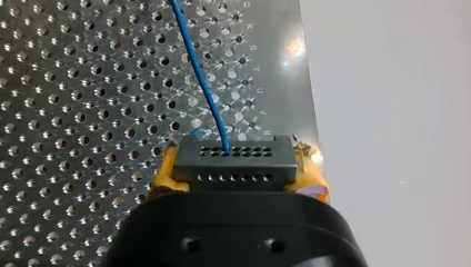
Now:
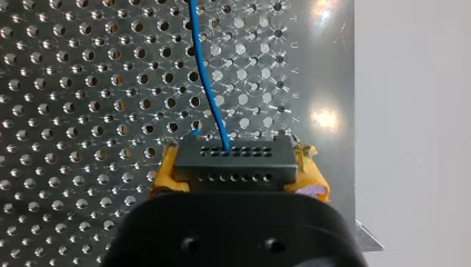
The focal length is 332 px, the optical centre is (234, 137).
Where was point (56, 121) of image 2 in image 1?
[50, 156]
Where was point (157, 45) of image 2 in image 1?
[137, 80]
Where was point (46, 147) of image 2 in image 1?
[42, 181]
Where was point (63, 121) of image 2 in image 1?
[57, 155]
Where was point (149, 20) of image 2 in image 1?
[129, 59]
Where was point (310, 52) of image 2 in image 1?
[271, 74]
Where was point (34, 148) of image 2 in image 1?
[31, 183]
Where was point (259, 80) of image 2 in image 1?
[230, 102]
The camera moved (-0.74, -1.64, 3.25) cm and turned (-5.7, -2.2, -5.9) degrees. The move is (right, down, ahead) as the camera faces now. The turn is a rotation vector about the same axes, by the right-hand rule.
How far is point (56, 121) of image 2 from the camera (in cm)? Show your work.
Same point in image 1: (50, 156)
Lens distortion: small
Without the rotation = (50, 156) rotated by (5.7, 2.2, 5.9) degrees = (67, 105)
Disparity in y = 105 - 121 = -16 px
Pixels from centre = 105 - 137 = -32 px
Depth = (focal length * move down - pixels from centre * move ahead) / disparity = (332 * (-1.64) - (-32) * 3.25) / (-16) = (-544.48 - (-104)) / (-16) = -440.48 / (-16) = 27.5 cm
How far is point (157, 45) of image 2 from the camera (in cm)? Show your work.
Same point in image 1: (137, 80)
Lens distortion: small
Without the rotation = (137, 80) rotated by (5.7, 2.2, 5.9) degrees = (157, 37)
Disparity in y = 37 - 45 = -8 px, too small to triangulate
Depth by eye ~ 26.2 cm
